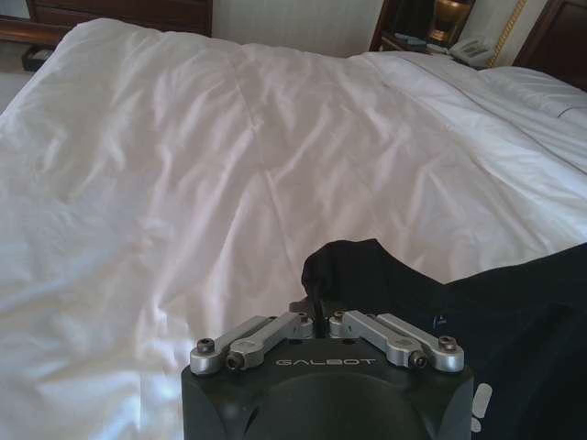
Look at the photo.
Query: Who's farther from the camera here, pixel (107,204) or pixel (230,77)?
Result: pixel (230,77)
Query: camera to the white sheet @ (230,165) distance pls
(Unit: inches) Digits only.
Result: 26.7
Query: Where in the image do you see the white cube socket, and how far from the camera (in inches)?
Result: can't see any white cube socket
